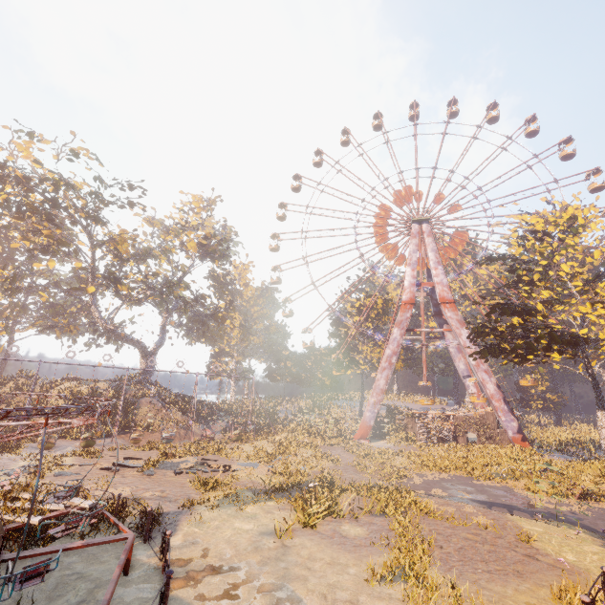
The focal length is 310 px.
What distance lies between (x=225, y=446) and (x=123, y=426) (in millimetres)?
11832

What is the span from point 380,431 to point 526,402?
28256 millimetres

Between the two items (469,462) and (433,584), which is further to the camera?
(469,462)

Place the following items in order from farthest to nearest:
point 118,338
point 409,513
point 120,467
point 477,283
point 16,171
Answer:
point 477,283 > point 118,338 > point 16,171 > point 120,467 > point 409,513

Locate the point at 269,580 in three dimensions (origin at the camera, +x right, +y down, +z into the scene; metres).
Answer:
(-0.87, 7.25, 7.97)

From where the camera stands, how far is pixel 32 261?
52.0 meters

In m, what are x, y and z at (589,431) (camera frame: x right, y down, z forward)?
(43.52, 19.62, 46.67)

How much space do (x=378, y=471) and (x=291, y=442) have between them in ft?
25.0

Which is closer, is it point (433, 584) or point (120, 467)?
point (433, 584)

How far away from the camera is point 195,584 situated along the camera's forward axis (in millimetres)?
7653

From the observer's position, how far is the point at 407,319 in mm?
35688

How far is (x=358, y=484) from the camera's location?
15616 millimetres

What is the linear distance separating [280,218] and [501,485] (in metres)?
41.9

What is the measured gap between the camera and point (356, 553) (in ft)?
30.6

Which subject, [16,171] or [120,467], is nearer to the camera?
[120,467]

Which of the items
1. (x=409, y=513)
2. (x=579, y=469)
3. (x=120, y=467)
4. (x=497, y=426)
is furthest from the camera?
(x=497, y=426)

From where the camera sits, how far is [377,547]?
32.0 ft

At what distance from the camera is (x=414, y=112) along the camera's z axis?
48.9 m

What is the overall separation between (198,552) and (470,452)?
2742 cm

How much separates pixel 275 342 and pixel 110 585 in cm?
6504

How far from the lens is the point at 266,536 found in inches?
395

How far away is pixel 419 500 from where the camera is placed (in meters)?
13.6

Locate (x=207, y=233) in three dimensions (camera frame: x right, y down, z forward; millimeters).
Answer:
(-14311, -10368, 46139)
